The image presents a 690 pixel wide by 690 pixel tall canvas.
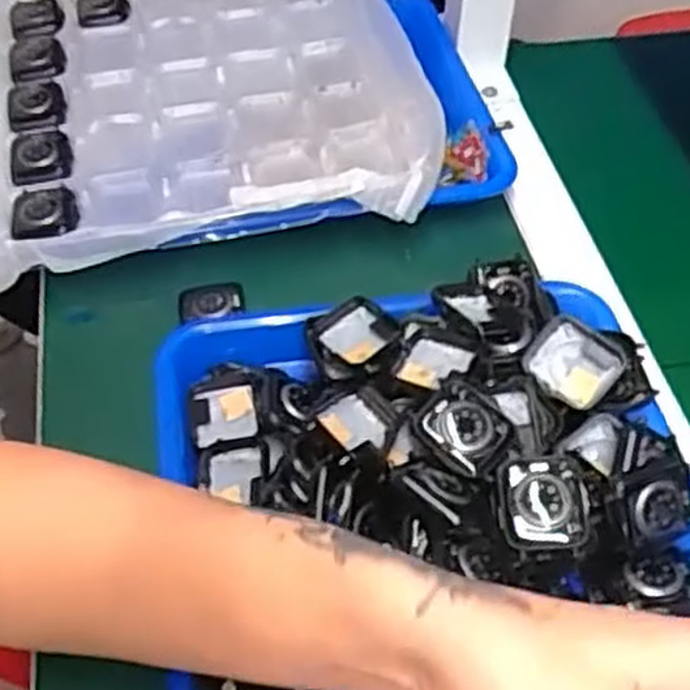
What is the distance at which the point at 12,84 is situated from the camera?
623mm

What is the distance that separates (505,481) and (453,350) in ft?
0.294

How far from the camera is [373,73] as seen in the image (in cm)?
62.0

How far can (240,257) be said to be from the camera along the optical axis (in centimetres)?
55.2

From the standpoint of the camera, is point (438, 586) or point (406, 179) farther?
point (406, 179)

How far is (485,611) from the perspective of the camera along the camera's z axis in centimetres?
27.2

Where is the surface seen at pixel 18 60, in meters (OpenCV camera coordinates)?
(-0.226, -0.197, 0.633)

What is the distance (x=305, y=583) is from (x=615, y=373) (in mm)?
221

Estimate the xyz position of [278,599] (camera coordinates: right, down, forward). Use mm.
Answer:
(-22, 83, 300)

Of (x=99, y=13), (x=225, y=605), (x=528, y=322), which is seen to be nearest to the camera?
(x=225, y=605)

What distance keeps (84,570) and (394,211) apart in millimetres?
291

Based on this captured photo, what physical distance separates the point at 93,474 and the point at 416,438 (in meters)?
0.148

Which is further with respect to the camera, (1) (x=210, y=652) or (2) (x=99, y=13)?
(2) (x=99, y=13)

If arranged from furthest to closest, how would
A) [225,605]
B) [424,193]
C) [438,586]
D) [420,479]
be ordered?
[424,193] > [420,479] > [225,605] > [438,586]

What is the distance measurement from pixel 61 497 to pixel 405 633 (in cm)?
14.4

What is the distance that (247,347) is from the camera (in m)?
0.504

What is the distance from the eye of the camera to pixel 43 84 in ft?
2.050

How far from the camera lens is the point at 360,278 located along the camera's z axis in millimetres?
566

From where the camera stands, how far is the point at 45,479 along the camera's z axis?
34.7 cm

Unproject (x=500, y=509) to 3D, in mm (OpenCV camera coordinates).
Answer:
(67, 71, 404)

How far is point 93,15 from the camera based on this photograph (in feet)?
2.225

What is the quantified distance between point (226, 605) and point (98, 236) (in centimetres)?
28.1
